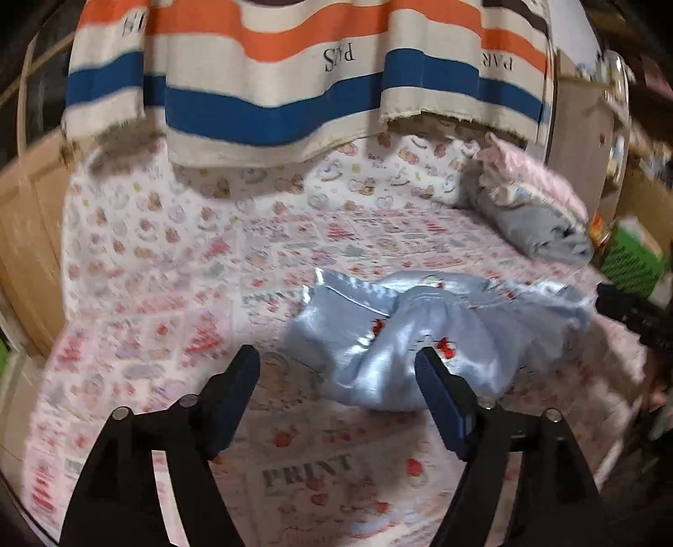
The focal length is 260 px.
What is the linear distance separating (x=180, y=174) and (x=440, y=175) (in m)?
0.488

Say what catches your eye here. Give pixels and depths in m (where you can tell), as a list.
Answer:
- striped cloth (295, 76): 0.251 m
- green crate (631, 261)
- patterned bed sheet (177, 295): 0.245 m

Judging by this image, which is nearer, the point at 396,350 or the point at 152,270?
the point at 396,350

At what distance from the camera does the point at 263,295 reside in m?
0.245

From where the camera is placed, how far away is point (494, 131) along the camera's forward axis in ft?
1.556

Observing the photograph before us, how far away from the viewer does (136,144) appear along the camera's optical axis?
297 millimetres

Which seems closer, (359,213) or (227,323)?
(227,323)

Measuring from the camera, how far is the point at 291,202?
1.417ft

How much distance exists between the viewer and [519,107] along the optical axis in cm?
35.6

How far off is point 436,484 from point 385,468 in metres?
0.035

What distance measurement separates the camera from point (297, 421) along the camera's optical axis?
144mm

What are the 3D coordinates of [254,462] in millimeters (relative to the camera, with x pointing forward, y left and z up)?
(118, 47, -106)

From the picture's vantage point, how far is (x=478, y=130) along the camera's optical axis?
1.752 ft

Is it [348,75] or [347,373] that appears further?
[348,75]

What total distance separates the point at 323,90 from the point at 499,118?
400mm

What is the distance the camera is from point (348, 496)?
0.346ft

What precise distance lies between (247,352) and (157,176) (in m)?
0.398

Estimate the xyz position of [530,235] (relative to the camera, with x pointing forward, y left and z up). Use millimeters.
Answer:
(339, -328, 75)
